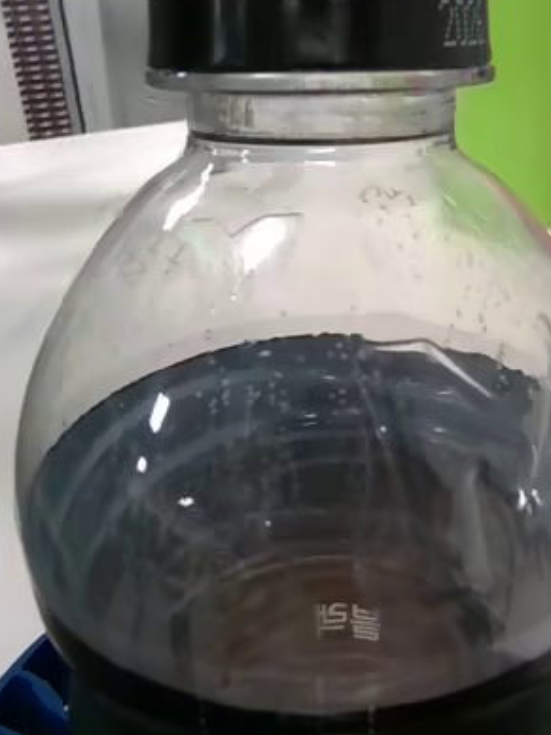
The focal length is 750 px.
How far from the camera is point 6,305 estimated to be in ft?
1.61

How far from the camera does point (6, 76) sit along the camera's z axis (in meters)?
1.44

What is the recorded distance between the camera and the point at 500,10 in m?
0.50

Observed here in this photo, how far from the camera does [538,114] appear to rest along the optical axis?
0.52m

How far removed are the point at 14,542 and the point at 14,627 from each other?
0.147 feet

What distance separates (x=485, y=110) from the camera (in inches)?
21.25

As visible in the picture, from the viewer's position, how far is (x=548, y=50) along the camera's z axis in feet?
1.62

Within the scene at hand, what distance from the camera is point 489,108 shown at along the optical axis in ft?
1.76

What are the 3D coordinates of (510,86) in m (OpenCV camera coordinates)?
(0.168, -0.202, 0.517)

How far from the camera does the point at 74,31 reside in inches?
112.89

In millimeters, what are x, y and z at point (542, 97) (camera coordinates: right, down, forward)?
(190, -192, 511)

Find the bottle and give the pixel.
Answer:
[336,451]
